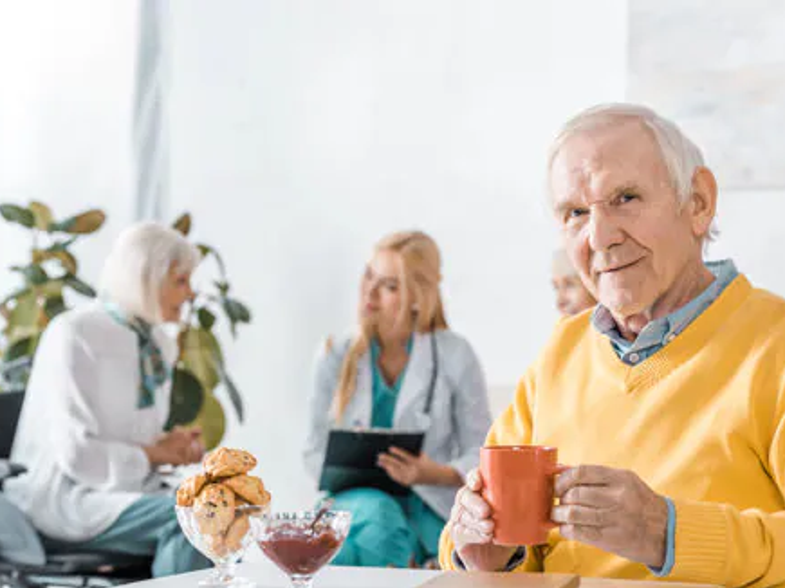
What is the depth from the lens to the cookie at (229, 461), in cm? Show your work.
Edges: (201, 466), (256, 459)
Actual size across the view ≈ 6.3 cm
Size in the image = √((256 − 201)² + (466 − 459)²) = 55 px
Focal length ≈ 1240 px
Depth = focal length × actual size / size in the image = 1240 × 6.3 / 55 = 142.0 cm
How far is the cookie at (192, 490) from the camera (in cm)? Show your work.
Edges: (201, 473), (179, 506)
Actual size across the view ≈ 4.5 cm
Size in the image = √((201 − 179)² + (506 − 473)²) = 40 px
Depth = focal length × actual size / size in the image = 1240 × 4.5 / 40 = 139.5 cm
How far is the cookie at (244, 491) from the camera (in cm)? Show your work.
Edges: (228, 477), (269, 503)
Actual size across the view ≈ 5.4 cm
Size in the image = √((269 − 228)² + (503 − 477)²) = 49 px
Depth = focal length × actual size / size in the image = 1240 × 5.4 / 49 = 136.7 cm
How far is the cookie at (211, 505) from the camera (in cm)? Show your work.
Edges: (210, 483), (210, 533)
Actual size across the view ≈ 5.5 cm
Size in the image = 533 − 483 = 50 px
Depth = focal length × actual size / size in the image = 1240 × 5.5 / 50 = 136.4 cm
